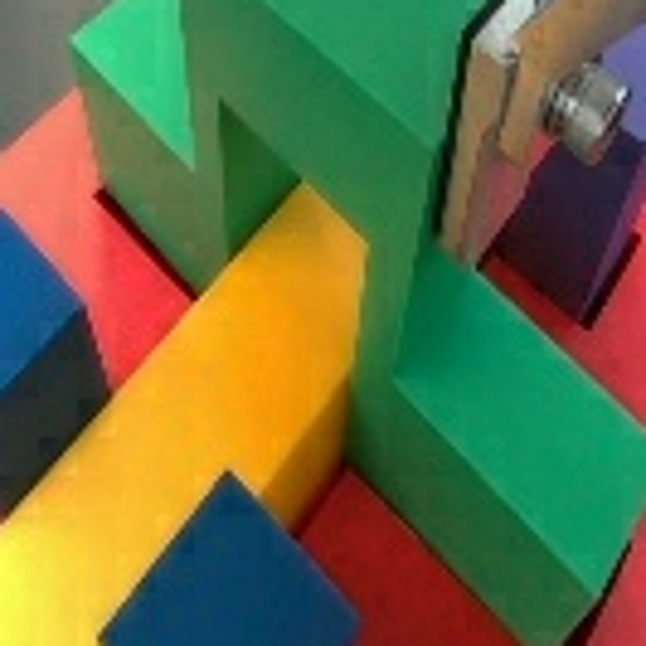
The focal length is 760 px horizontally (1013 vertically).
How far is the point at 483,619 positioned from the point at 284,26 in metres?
0.112

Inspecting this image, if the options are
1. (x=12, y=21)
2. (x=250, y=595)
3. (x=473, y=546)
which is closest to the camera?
(x=250, y=595)

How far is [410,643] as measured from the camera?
0.178 m

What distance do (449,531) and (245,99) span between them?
0.284 feet

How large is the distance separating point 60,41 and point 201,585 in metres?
0.264

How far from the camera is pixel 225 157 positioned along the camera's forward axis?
17.5cm

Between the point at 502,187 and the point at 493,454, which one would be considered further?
the point at 493,454

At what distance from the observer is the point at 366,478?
19.4 centimetres

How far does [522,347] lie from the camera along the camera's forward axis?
171 millimetres

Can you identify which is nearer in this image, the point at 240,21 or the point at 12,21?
the point at 240,21

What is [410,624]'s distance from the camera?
0.180 metres

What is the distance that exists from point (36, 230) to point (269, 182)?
78mm

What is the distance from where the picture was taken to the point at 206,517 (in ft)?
0.427

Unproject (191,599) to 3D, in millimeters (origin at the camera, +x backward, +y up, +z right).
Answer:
(-124, -33, -21)

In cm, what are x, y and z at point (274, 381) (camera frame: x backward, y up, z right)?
(-17.2, -1.0, -1.1)

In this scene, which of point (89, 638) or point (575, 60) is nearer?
point (575, 60)

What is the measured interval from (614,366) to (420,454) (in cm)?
7.1

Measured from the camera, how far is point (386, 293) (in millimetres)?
151

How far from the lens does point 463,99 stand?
4.77 inches

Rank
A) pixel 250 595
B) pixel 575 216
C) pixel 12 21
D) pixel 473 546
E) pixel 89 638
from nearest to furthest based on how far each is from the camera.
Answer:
pixel 250 595, pixel 89 638, pixel 473 546, pixel 575 216, pixel 12 21

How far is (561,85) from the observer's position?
0.353 ft

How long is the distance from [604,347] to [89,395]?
0.137 meters

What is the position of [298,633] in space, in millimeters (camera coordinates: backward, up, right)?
(-123, -37, -4)
